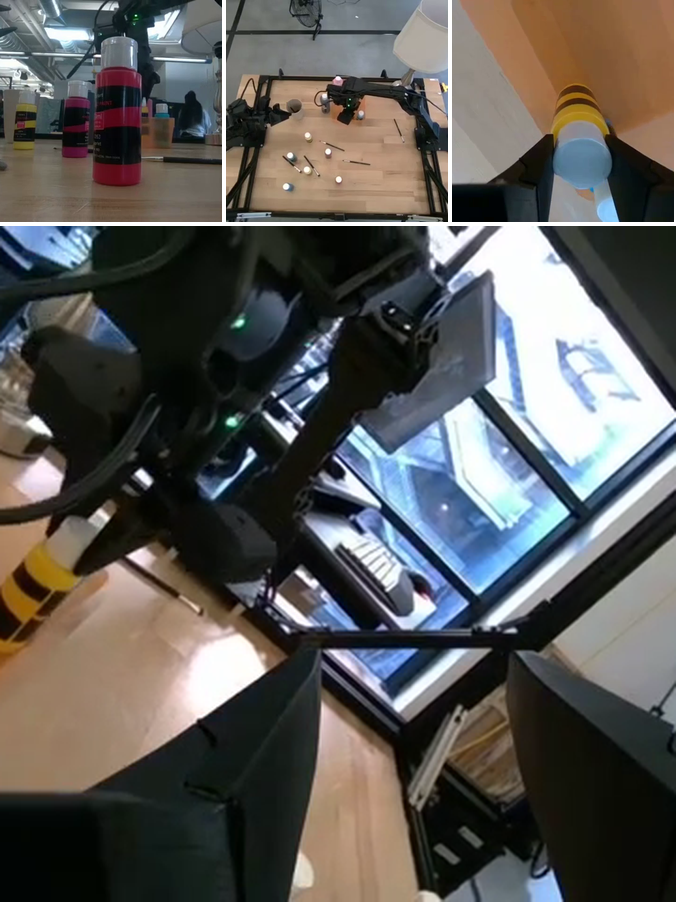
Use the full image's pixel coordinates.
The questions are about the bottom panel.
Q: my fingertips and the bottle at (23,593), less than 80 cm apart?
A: yes
